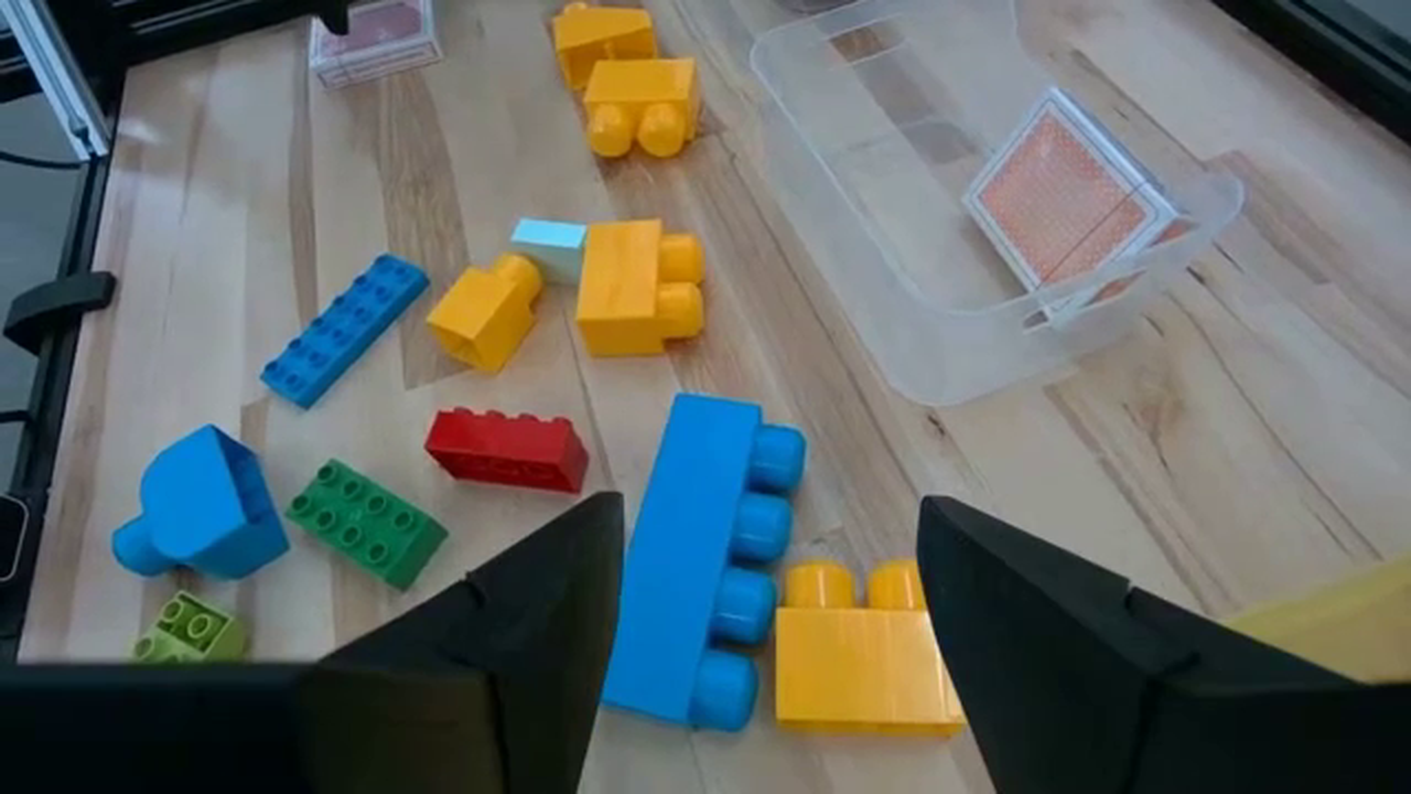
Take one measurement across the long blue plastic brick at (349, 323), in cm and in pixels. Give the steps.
Real span ≈ 9.5 cm
Endpoints: (280, 394), (409, 264)
Apparent span = sqrt((409 - 280)^2 + (394 - 264)^2) = 183 px
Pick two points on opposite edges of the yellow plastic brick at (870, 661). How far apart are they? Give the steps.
Real span ≈ 5.4 cm
Endpoints: (870, 578), (870, 731)
Apparent span = 731 - 578 = 153 px
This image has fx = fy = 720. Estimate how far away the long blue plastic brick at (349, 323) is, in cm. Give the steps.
Distance = focal length * real span / apparent span = 720 * 9.5 / 183 = 37.4 cm
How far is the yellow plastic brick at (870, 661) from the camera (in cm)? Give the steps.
Distance = focal length * real span / apparent span = 720 * 5.4 / 153 = 25.4 cm
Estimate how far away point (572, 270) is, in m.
0.38
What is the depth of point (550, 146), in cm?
45.3
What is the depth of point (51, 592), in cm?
32.9
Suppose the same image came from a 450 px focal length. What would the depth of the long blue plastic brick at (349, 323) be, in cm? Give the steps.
Distance = focal length * real span / apparent span = 450 * 9.5 / 183 = 23.4 cm
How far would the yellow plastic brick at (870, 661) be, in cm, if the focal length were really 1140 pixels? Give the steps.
Distance = focal length * real span / apparent span = 1140 * 5.4 / 153 = 40.2 cm
